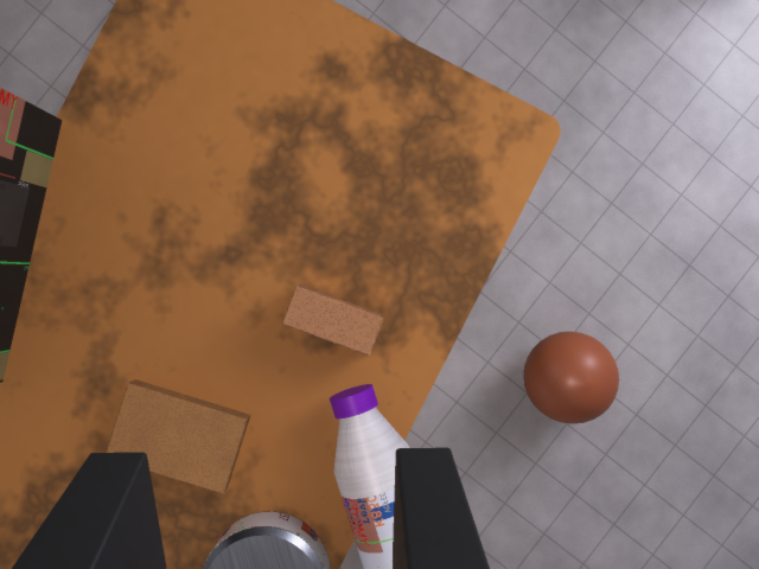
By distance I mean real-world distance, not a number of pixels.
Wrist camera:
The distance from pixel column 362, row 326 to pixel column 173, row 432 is 15 centimeters.
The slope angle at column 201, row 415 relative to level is 0°.
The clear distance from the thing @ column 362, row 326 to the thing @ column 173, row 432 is 7 centimeters.
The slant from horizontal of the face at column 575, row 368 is 23°.
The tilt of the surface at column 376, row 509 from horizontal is 10°.
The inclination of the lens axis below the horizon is 88°.
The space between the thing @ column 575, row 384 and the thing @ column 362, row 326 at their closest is 10 centimeters.
